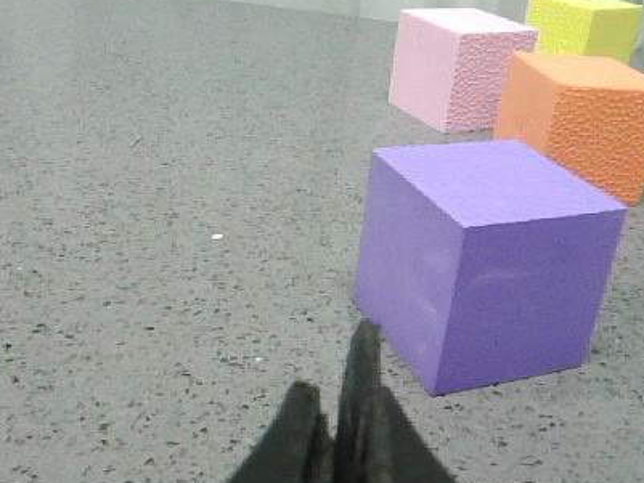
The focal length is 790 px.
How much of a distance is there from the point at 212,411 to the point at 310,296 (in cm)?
7.4

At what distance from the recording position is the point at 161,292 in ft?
0.927

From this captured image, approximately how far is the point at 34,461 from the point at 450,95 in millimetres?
331

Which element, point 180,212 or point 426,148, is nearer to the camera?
point 426,148

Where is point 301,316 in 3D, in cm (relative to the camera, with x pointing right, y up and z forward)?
(-0.7, -2.7, 27.7)

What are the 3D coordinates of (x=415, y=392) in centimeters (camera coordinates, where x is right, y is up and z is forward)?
(2.9, -4.7, 24.2)

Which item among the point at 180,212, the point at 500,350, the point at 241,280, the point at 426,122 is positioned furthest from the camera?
the point at 426,122

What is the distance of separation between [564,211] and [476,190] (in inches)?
1.06

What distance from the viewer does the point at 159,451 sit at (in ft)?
0.692

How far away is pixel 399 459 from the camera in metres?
0.092

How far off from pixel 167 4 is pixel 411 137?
1.168 feet

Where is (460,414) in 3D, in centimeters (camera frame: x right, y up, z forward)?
(4.2, -5.2, 23.5)

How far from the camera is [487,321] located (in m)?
0.236

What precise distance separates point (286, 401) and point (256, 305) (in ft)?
0.547

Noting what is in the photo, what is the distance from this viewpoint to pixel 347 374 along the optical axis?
12.6cm

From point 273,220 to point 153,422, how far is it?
139mm

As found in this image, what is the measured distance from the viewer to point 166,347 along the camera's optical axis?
0.831 feet

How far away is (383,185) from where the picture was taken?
0.258 m

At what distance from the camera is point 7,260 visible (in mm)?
293

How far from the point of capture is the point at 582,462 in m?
0.221

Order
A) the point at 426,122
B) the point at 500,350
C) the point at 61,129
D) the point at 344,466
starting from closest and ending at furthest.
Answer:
1. the point at 344,466
2. the point at 500,350
3. the point at 61,129
4. the point at 426,122

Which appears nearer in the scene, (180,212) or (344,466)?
(344,466)
